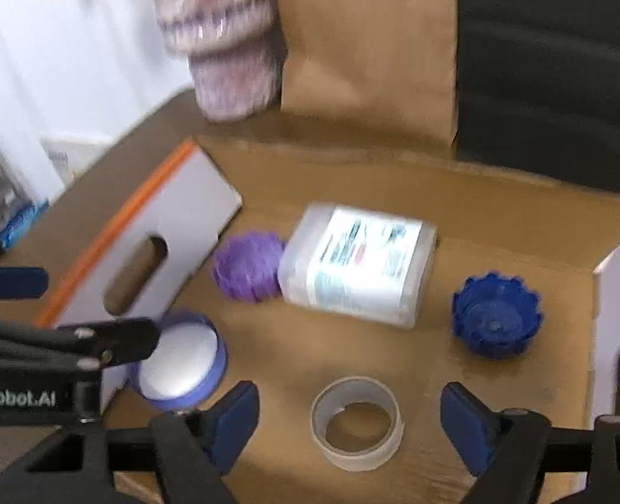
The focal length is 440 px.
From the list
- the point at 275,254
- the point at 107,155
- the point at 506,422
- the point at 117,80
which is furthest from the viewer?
the point at 117,80

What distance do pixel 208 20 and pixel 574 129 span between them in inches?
14.15

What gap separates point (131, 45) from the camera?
0.653m

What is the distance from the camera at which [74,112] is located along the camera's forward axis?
90.6 cm

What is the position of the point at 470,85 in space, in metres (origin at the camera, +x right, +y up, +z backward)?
(0.126, 0.138, -0.323)

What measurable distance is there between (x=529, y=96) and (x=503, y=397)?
0.750ft

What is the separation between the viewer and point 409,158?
26.9 centimetres

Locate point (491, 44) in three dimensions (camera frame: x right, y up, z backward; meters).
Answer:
(0.133, 0.161, -0.288)

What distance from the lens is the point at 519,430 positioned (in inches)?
3.06

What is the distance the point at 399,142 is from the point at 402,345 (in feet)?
0.714

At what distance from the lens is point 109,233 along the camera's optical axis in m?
0.277

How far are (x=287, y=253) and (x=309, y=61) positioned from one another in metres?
0.274

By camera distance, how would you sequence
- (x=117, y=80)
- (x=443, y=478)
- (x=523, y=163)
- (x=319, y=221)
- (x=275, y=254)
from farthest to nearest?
(x=117, y=80), (x=523, y=163), (x=275, y=254), (x=319, y=221), (x=443, y=478)

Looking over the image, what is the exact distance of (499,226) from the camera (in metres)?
0.267

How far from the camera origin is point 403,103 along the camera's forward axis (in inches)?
15.44

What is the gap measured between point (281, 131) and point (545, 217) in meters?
0.295

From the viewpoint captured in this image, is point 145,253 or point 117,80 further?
point 117,80

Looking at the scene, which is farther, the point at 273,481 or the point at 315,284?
the point at 315,284

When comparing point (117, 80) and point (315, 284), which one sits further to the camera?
point (117, 80)

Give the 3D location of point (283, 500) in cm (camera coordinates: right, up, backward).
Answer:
(-1.7, -13.1, -20.7)

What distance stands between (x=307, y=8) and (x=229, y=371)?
35.3 centimetres

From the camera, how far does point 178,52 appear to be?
440mm

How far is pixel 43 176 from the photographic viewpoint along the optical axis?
1.294 m
